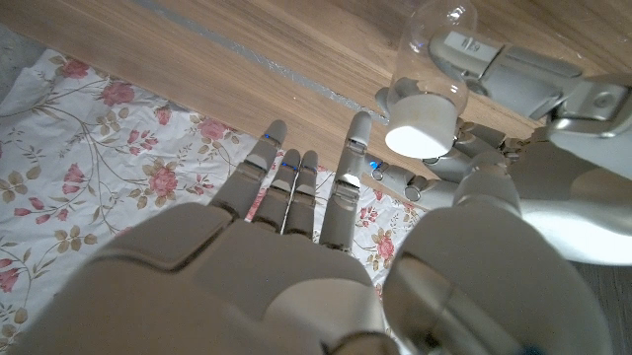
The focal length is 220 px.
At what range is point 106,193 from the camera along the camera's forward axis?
446mm

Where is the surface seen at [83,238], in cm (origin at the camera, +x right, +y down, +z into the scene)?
(-45.9, 9.5, 42.5)

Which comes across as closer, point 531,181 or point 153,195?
point 531,181

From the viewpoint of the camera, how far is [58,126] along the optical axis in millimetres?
432

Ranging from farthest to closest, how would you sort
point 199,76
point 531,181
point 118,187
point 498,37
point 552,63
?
1. point 118,187
2. point 199,76
3. point 498,37
4. point 531,181
5. point 552,63

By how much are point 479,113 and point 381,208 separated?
0.369 metres

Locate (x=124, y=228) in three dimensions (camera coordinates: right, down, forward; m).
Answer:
(-0.399, 0.082, 0.448)

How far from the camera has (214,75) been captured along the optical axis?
0.373 metres

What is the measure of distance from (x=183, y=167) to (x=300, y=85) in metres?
0.340

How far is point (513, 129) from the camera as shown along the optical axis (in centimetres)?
29.7

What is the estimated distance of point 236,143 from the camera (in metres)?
0.542

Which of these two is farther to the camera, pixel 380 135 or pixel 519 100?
pixel 380 135

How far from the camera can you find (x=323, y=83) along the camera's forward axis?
31.9 centimetres

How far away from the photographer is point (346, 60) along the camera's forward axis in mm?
274

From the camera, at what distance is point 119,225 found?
1.463 ft

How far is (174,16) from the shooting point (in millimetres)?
287

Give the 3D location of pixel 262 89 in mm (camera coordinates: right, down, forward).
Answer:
(-98, -150, 370)

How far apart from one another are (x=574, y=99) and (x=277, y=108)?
0.374 meters

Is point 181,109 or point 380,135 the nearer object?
point 380,135

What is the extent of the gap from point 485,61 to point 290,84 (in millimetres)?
274

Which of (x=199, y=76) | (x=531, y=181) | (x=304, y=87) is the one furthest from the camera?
(x=199, y=76)

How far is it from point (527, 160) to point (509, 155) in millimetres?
12

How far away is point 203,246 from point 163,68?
468 mm
